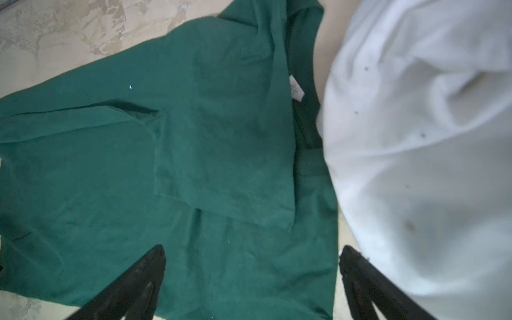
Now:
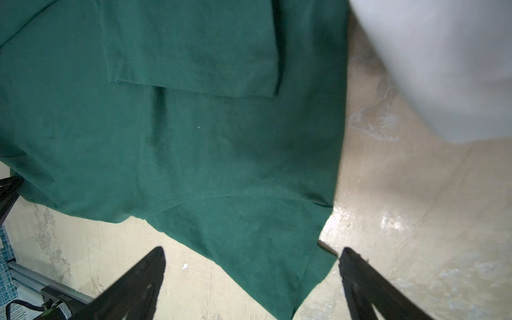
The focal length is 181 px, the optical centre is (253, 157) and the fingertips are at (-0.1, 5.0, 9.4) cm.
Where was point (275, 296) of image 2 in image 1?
out of view
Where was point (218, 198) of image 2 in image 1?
[239, 302]
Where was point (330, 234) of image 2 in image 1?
out of view
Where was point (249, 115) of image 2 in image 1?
[270, 238]
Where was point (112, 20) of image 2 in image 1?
[166, 151]
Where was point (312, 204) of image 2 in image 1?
[318, 317]
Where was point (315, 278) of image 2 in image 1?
out of view
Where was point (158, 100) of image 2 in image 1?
[197, 216]
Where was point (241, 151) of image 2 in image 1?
[262, 264]
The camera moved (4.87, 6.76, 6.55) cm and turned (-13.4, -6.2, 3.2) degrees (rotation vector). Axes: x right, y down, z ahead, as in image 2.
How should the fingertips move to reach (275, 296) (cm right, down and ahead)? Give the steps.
Same point in image 1: out of view, so can't triangulate
Estimated depth: about 17.0 cm
Right of the camera: about 2.1 cm
Down from the camera: about 12.3 cm
From the fingertips = (right, down, depth) - fingertips = (2.1, 12.3, 17.0) - (-0.1, 5.0, 9.4) = (2.2, 7.3, 7.6) cm
If I closed now, would that point be between the fingertips? no
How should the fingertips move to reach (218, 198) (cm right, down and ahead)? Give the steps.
Same point in image 1: (239, 302)
Lens distortion: small
Corrected for the turn = (239, 302) rotated by (13.4, 6.2, -3.2) degrees = (265, 242)
Parallax in x = 265 - 218 = 47 px
Pixels from centre = 265 - 253 = 12 px
Depth = (focal length * move right - pixels from centre * move ahead) / parallax = (181 * 4.87 - 12 * 6.55) / 47 = (881.47 - 78.6) / 47 = 802.87 / 47 = 17.1 cm
Right of the camera: about -3.3 cm
Down from the camera: about 3.6 cm
From the fingertips = (right, down, depth) - fingertips = (-3.3, 3.6, 17.1) - (-0.1, 5.0, 9.4) = (-3.2, -1.4, 7.7) cm
If I closed now, would that point be between the fingertips? no
